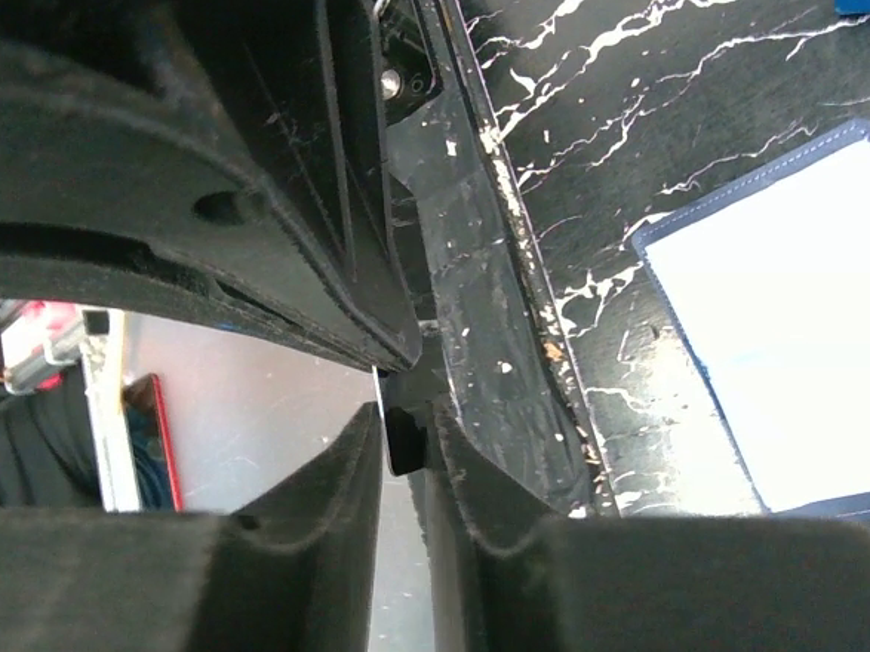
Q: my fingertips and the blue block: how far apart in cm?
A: 26.3
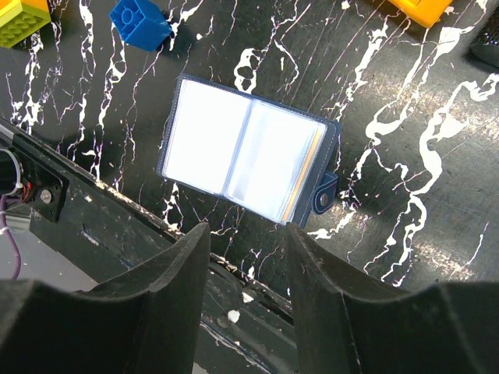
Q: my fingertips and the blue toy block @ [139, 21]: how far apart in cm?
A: 23.9
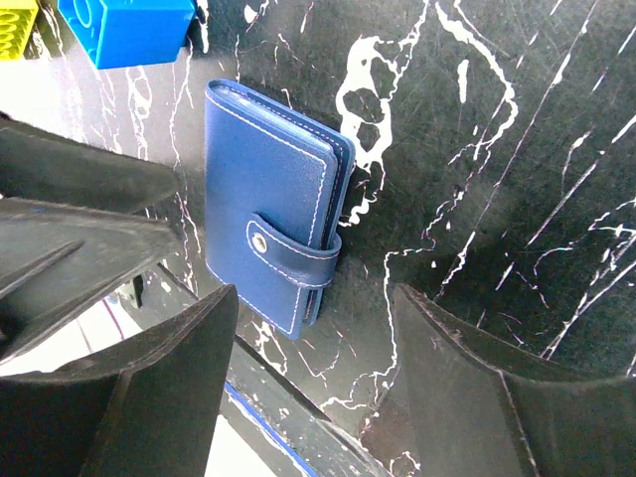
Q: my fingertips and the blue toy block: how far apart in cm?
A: 12.8
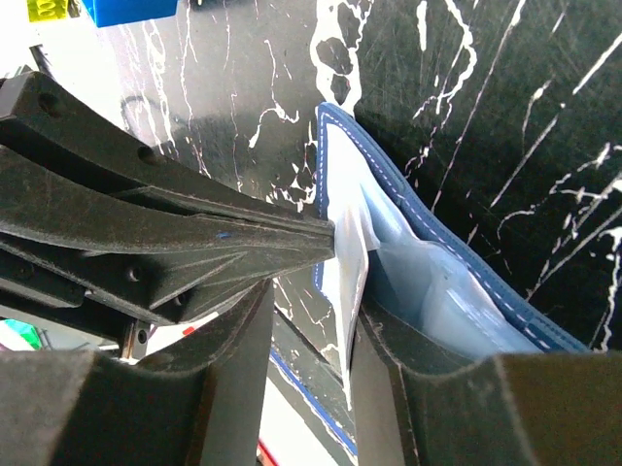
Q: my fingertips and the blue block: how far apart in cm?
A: 14.5
